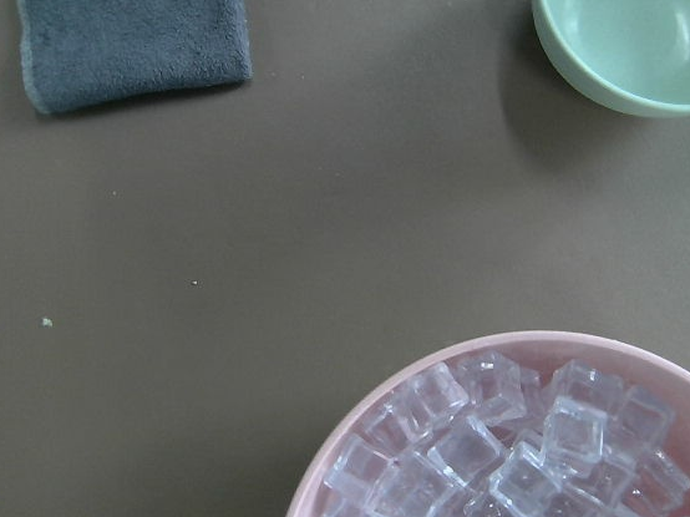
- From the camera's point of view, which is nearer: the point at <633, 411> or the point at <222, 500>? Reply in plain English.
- It's the point at <633, 411>.
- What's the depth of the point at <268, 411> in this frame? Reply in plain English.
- I'd say 310 mm.
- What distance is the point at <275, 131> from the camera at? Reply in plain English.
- The depth is 322 mm.
